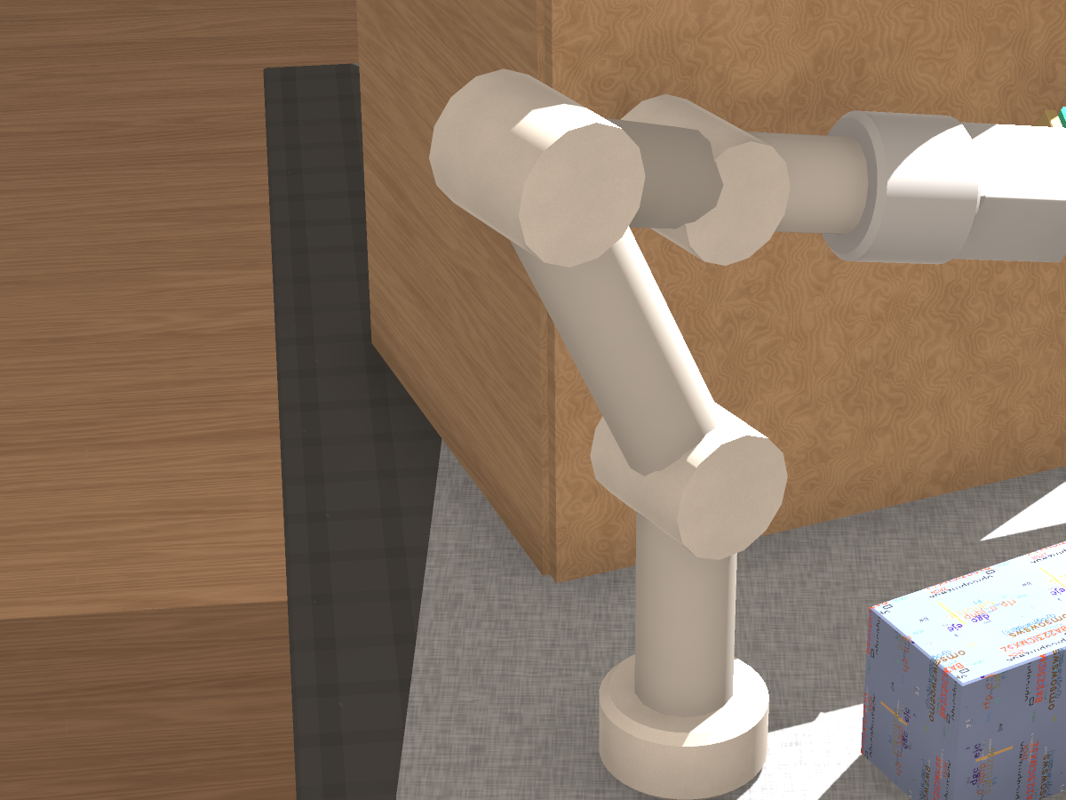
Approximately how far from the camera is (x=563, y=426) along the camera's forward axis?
1.265m

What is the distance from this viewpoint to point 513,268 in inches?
49.76

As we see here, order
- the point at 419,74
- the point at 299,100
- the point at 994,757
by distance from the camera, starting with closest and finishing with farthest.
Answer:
the point at 994,757
the point at 419,74
the point at 299,100

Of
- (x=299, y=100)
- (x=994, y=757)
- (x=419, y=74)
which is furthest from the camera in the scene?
(x=299, y=100)

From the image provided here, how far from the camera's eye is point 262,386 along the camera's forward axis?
299.1 cm

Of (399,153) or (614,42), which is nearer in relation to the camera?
(614,42)

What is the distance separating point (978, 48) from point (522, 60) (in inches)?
8.32

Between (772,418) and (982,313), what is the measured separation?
0.374 ft

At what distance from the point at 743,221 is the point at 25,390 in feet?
6.361

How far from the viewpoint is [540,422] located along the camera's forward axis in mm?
1271

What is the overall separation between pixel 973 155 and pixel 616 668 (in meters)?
0.264

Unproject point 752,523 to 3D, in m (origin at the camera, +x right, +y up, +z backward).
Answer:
(0.087, -0.049, -1.110)

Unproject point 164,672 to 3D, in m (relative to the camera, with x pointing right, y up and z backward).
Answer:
(-0.333, -0.246, -2.534)

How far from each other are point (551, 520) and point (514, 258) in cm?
12.5

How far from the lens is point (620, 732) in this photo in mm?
1156

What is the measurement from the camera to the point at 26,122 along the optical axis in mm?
3598

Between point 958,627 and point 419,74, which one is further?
point 419,74

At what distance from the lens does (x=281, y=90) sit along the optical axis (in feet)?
5.941

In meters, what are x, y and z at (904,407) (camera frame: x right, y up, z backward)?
(0.177, -0.004, -1.335)

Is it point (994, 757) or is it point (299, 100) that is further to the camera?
point (299, 100)

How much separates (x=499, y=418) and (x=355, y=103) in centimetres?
51.4

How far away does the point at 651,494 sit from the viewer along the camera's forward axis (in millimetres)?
1096

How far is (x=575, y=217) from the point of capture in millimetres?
991
